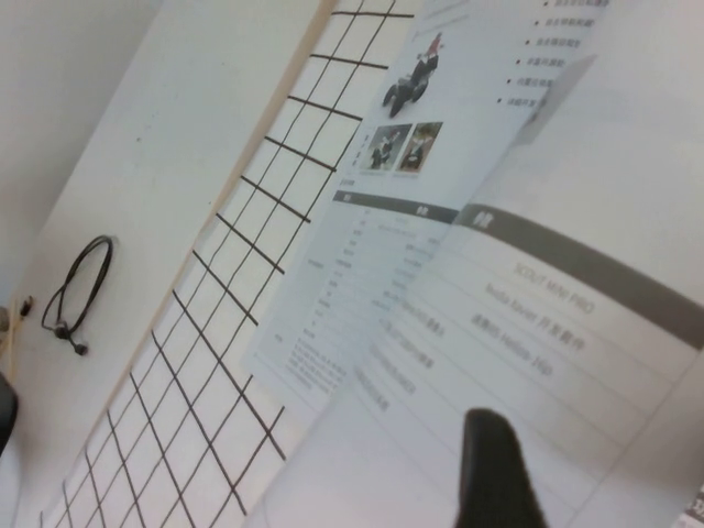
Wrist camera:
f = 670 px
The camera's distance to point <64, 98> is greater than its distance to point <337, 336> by 0.718 m.
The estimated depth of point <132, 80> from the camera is 1.049 m.
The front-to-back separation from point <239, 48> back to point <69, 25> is 0.329 m.
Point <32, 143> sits 1.090 m from the camera.
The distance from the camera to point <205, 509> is 0.423 m.
